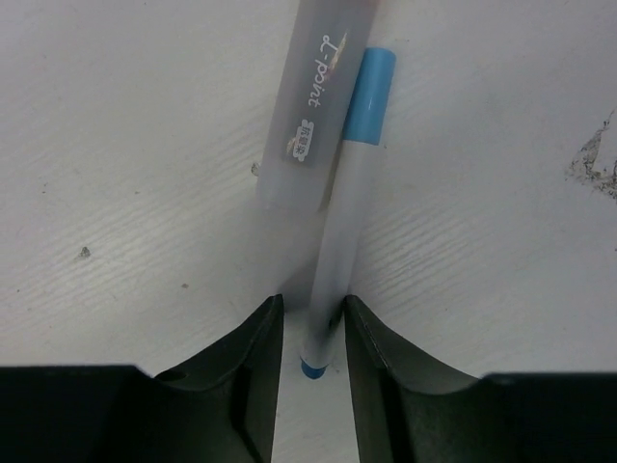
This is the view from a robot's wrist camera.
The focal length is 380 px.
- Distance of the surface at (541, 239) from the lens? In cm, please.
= 14.7
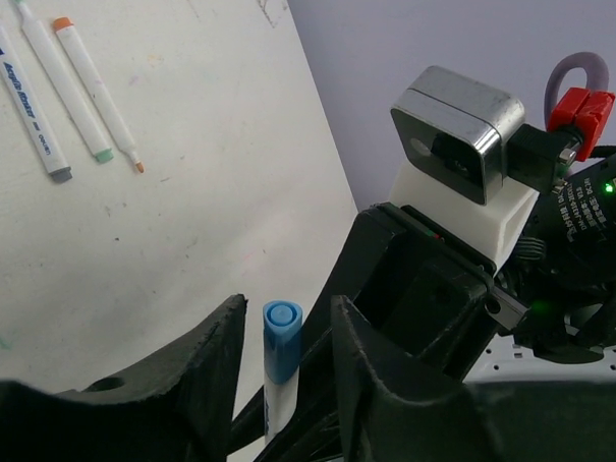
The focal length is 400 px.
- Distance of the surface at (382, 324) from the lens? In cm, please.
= 17.0
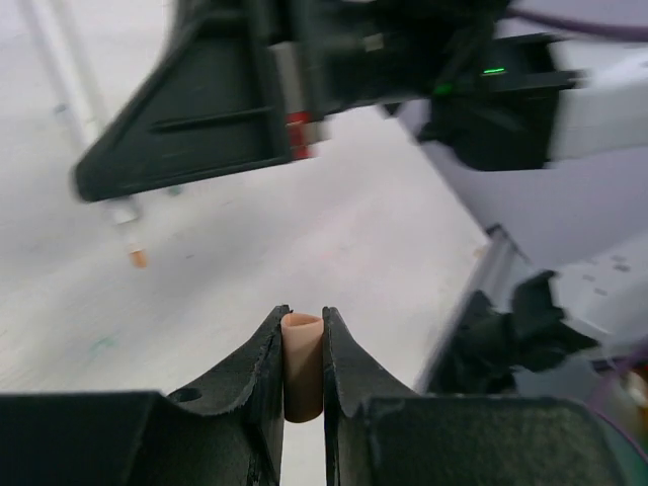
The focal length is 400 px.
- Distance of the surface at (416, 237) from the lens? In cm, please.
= 55.5
